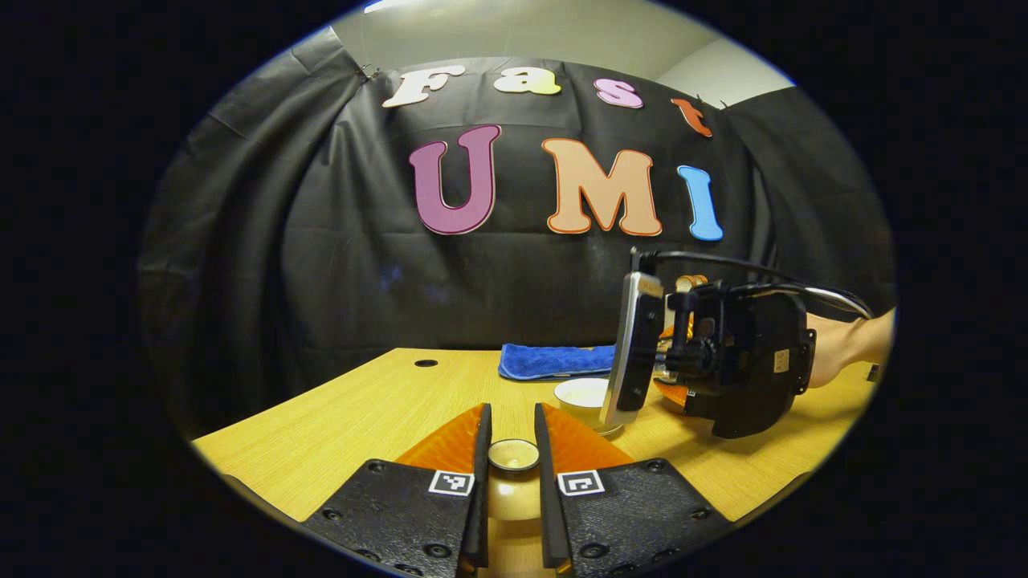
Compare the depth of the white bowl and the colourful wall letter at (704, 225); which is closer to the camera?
the white bowl
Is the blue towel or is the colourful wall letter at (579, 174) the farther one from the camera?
the colourful wall letter
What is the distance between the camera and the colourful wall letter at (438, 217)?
60.1 cm
